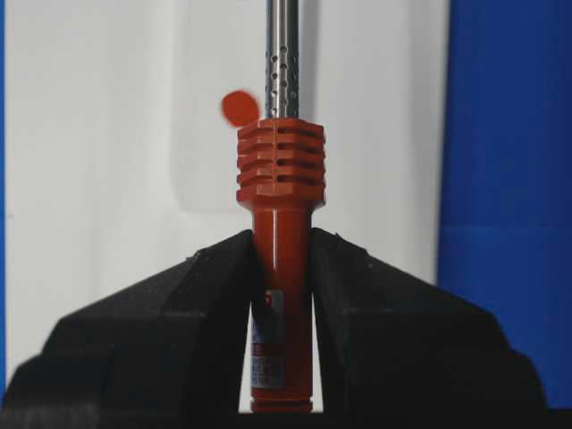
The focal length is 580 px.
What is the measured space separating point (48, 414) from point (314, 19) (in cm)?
28.5

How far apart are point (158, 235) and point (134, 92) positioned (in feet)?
0.251

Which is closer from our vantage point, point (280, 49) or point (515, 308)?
point (280, 49)

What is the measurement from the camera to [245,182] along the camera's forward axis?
155 millimetres

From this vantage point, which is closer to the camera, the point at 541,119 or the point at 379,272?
the point at 379,272

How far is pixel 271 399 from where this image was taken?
143 millimetres

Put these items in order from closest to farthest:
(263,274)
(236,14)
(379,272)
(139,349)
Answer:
(139,349) → (379,272) → (263,274) → (236,14)

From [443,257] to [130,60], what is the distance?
203mm

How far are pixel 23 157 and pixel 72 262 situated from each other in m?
0.060

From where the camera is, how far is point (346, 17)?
1.041 feet

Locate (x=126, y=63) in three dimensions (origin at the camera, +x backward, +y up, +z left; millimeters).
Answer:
(-305, 83, 82)

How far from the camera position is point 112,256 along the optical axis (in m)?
0.307

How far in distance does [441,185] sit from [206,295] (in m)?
0.259

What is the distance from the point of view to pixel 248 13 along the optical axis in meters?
0.299

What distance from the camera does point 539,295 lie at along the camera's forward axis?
1.111 ft

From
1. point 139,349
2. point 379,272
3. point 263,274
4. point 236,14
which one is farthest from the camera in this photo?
point 236,14

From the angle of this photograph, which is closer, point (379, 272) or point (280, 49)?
point (379, 272)

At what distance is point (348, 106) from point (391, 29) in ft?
0.162

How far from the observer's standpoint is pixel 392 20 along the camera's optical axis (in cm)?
32.1

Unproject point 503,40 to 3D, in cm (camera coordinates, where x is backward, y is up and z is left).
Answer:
(-33.1, 10.4, -12.6)

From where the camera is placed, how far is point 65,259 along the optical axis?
30.4 cm

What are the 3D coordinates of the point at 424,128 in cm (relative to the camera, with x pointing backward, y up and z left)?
(-32.6, 5.3, -7.9)

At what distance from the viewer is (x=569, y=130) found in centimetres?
33.7
